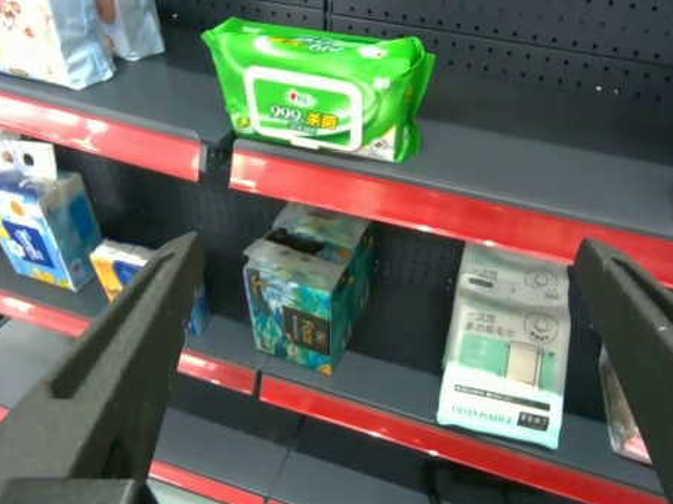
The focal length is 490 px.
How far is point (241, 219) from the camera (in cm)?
88.6
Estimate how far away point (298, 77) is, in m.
0.42
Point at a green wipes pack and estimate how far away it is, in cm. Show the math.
Position in the image: (320, 86)
Endpoints: (219, 80), (420, 101)
Apparent size = √((420 - 219)² + (101 - 80)²) = 202 px
Real size ≈ 18.8 cm
Depth = focal length × real size / apparent size = 490 × 18.8 / 202 = 45.6 cm
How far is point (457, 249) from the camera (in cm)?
82.7
